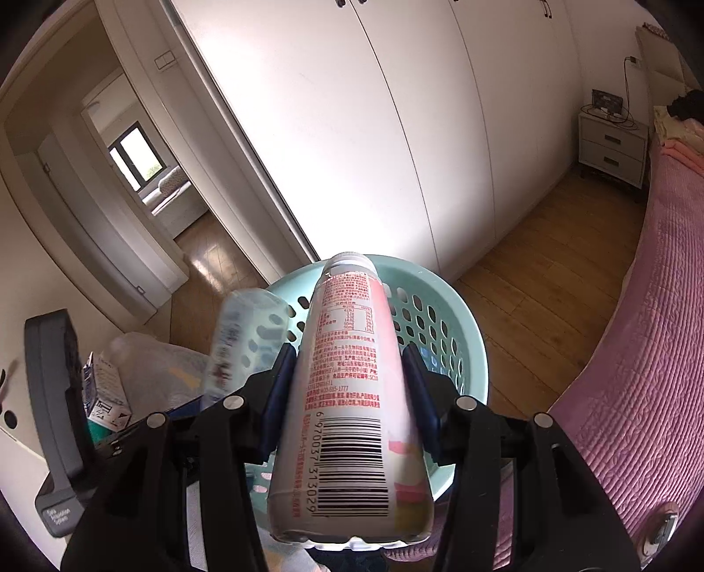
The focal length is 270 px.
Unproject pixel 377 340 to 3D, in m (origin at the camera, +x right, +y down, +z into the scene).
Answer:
(0.010, 0.021, 0.104)

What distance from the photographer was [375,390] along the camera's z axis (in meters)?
0.082

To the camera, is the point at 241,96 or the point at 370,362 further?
the point at 241,96

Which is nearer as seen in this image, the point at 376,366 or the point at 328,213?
the point at 376,366

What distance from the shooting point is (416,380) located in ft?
0.296

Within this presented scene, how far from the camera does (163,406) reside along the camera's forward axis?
21.2cm

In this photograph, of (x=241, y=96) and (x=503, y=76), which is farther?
(x=503, y=76)

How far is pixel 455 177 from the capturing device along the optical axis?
769 millimetres

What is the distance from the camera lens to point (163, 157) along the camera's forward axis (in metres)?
3.731

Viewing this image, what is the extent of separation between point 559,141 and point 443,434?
173.8 cm

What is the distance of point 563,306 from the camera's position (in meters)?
0.792

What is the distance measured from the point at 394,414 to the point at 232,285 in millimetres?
1927

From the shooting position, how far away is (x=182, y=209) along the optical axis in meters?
3.048

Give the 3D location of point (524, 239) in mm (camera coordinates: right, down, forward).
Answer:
(812, -220, 1068)

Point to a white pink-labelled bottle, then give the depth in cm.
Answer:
(348, 396), 7.8 cm

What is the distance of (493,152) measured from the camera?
0.801m

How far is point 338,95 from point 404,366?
1.883 feet

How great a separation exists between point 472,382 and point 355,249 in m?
0.571
